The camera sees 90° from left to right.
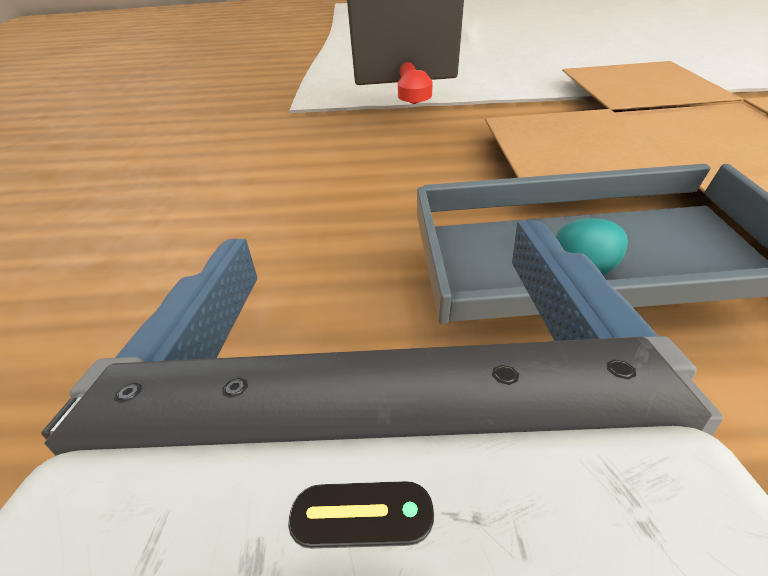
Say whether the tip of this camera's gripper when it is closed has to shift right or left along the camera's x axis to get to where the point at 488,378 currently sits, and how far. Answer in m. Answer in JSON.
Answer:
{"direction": "right", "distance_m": 0.020}

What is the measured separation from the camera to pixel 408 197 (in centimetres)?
40.1

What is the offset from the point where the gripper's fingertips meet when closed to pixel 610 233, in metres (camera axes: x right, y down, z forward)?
(0.133, -0.016, 0.062)

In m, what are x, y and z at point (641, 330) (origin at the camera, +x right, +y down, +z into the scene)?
(0.064, 0.011, 0.096)

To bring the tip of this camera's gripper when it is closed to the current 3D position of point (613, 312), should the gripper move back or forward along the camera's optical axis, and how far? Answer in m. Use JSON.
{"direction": "back", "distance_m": 0.061}

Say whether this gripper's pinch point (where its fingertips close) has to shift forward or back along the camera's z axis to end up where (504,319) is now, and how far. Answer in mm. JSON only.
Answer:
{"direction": "forward", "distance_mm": 123}

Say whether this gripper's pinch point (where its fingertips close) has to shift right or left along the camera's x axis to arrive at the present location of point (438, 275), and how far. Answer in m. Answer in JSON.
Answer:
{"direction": "right", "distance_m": 0.032}

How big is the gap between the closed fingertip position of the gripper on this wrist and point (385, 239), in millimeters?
195

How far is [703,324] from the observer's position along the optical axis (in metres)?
0.27

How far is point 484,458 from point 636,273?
250 millimetres

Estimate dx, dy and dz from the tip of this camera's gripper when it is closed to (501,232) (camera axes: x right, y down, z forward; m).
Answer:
(0.089, -0.026, 0.125)

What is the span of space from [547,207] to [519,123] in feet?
0.42

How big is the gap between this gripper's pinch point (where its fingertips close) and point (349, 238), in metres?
0.20

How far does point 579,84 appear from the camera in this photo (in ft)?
1.71

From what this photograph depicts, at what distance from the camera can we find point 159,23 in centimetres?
100.0

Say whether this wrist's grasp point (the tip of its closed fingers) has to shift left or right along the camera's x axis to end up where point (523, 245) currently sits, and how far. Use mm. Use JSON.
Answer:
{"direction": "right", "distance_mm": 54}

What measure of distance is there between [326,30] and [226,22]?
0.977 ft

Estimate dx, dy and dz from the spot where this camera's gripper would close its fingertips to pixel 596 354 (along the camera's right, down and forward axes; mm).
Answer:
(41, 28, -90)

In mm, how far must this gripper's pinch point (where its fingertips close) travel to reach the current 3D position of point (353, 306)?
144

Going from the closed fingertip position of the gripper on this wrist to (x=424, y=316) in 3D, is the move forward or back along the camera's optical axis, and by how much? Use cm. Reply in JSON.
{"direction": "forward", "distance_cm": 12.8}
